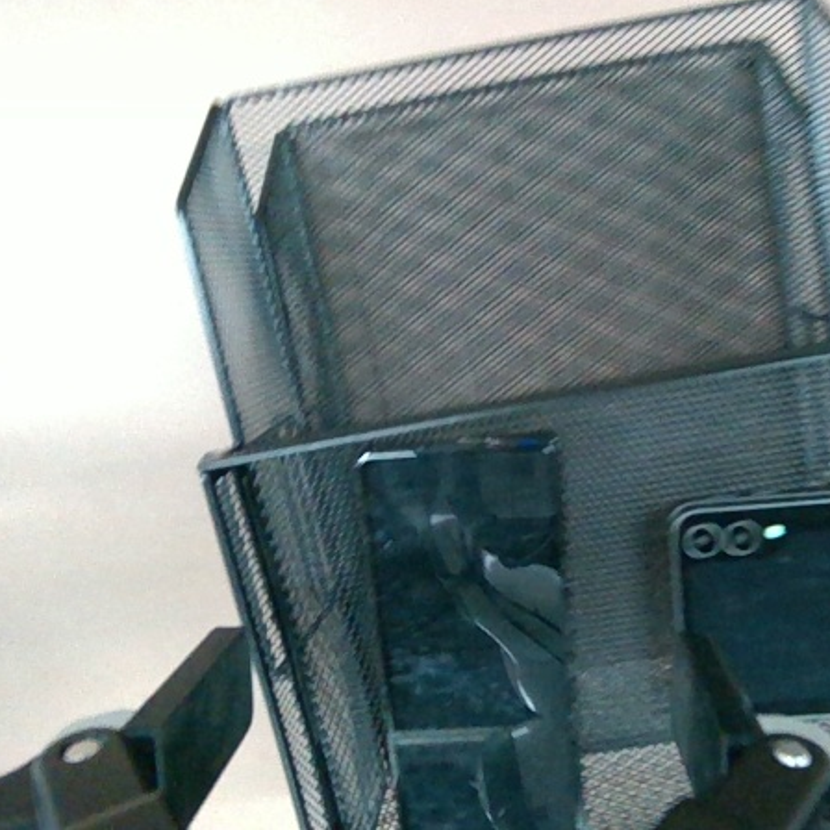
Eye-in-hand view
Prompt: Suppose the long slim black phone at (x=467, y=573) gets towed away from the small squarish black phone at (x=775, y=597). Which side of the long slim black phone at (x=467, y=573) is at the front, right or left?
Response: left

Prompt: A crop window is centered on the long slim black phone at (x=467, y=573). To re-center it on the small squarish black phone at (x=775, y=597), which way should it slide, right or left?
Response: right

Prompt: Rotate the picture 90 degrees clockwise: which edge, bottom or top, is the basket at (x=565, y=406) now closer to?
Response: bottom

